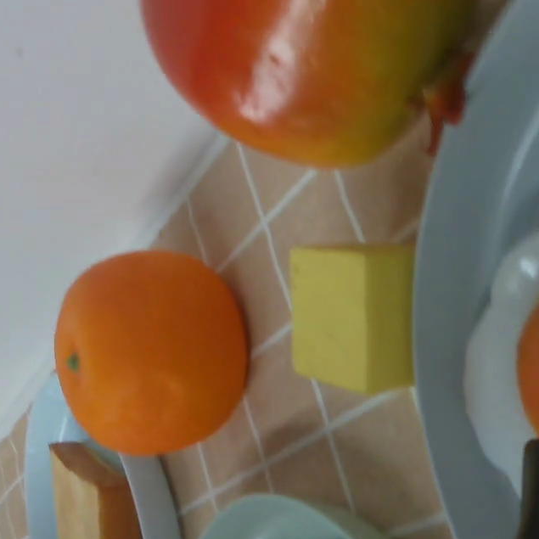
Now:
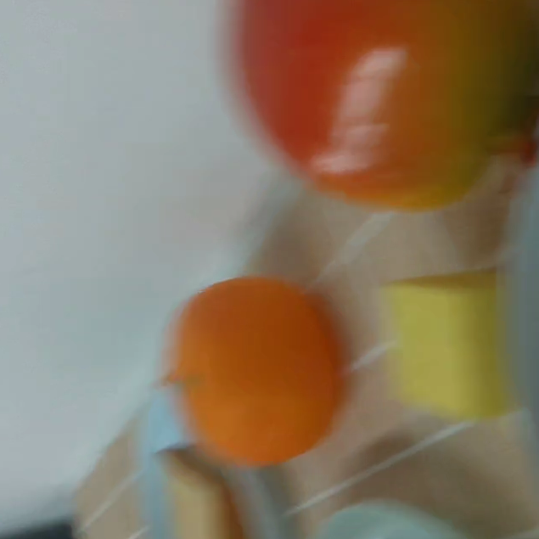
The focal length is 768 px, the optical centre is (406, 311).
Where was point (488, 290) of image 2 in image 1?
[403, 254]
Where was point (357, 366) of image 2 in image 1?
[266, 347]
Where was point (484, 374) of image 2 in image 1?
[395, 342]
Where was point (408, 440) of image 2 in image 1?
[312, 425]
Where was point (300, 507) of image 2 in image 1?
[198, 501]
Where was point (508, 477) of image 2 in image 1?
[415, 459]
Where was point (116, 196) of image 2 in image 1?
[15, 154]
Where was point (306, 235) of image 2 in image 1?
[220, 211]
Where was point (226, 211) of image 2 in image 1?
[136, 184]
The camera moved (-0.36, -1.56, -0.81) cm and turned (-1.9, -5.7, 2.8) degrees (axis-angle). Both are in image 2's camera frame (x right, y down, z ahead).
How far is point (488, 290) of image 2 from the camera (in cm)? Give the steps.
Same point in image 1: (403, 254)
Lens distortion: small
Without the rotation = (403, 254) rotated by (1.9, 5.7, -2.8) degrees = (476, 226)
Disparity in y = 226 − 290 = -64 px
Pixels from centre = 226 − 311 = -85 px
Depth = (focal length × move down − pixels from centre × move ahead) / disparity = (768 × (-1.56) − (-85) × (-0.81)) / (-64) = (-1198.08 − 68.85) / (-64) = -1266.93 / (-64) = 19.8 cm
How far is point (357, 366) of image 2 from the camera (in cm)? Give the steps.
Same point in image 1: (266, 347)
Lens distortion: small
Without the rotation = (266, 347) rotated by (1.9, 5.7, -2.8) degrees = (345, 326)
Disparity in y = 326 − 366 = -40 px
Pixels from centre = 326 − 311 = 15 px
Depth = (focal length × move down − pixels from centre × move ahead) / disparity = (768 × (-1.56) − 15 × (-0.81)) / (-40) = (-1198.08 − (-12.15)) / (-40) = -1185.93 / (-40) = 29.6 cm
